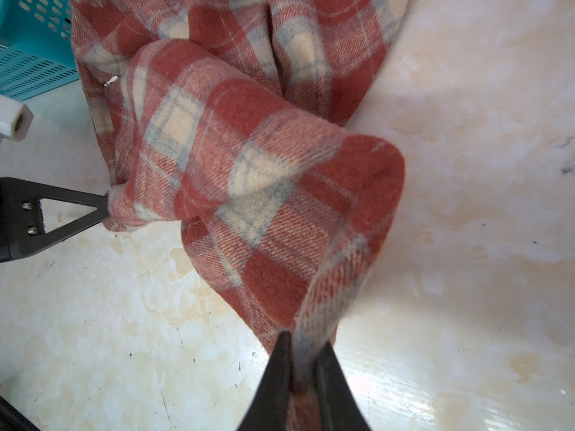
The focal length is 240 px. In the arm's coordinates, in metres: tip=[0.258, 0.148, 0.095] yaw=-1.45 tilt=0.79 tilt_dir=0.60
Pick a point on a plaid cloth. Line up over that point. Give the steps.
Plaid cloth: pixel (230, 153)
Where the gripper would land: (350, 306)
Offset right in the image ≈ -0.040 m
Offset up in the image ≈ 0.083 m
Image right, in the arm's axes = (cos(yaw), sin(yaw)) = (cos(-1.45), sin(-1.45)) = (0.121, -0.993)
Image up, in the arm's axes = (-sin(yaw), cos(yaw)) = (0.993, 0.121)
Move = offset right × image right + offset up × image up = -0.040 × (0.121, -0.993) + 0.083 × (0.993, 0.121) = (0.078, 0.050) m
New position = tip + move = (0.258, 0.148) + (0.078, 0.050) = (0.336, 0.198) m
Distance to move = √(0.078² + 0.050²) = 0.093 m
Already lined up (within 0.02 m)? 0.093 ≥ 0.02, so no
